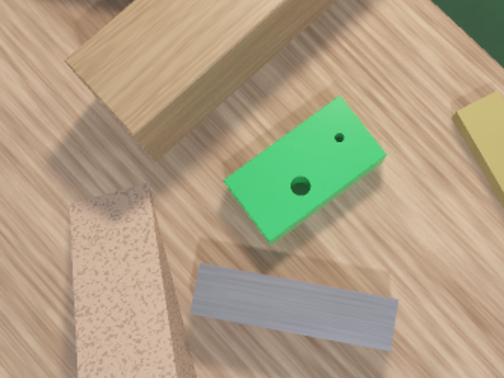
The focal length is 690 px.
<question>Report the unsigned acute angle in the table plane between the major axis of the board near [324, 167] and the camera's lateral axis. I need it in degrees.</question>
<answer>36</answer>
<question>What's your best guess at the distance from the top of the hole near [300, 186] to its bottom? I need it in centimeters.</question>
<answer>1.6</answer>
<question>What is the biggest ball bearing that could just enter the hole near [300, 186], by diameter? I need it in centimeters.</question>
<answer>1.0</answer>
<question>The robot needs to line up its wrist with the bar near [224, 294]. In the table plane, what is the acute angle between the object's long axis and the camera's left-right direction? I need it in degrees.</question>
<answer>11</answer>
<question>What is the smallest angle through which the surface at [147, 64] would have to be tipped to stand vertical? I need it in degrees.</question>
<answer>90</answer>
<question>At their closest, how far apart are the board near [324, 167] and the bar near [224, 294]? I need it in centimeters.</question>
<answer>1.5</answer>
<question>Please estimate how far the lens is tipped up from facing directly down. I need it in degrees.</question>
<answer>11</answer>
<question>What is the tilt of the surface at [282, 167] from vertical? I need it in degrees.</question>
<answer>90</answer>
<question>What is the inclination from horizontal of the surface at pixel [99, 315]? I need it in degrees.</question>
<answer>29</answer>
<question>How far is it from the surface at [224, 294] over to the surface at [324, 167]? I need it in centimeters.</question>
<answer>7.5</answer>
